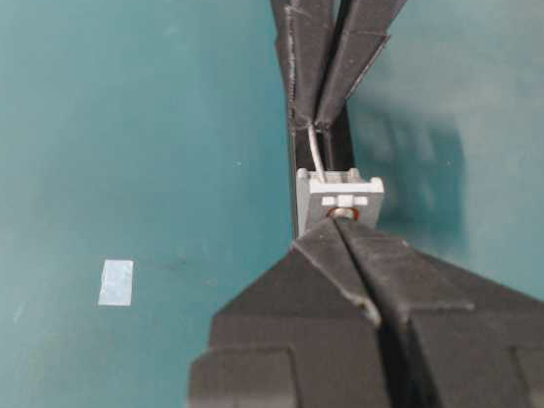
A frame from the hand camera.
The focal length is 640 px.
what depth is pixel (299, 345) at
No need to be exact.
Around 8 centimeters
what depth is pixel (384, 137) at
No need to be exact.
Around 26 centimeters
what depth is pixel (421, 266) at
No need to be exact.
Around 11 centimeters
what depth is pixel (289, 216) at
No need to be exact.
Around 24 centimeters
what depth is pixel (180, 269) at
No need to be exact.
Around 22 centimeters
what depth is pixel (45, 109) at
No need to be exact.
Around 27 centimeters
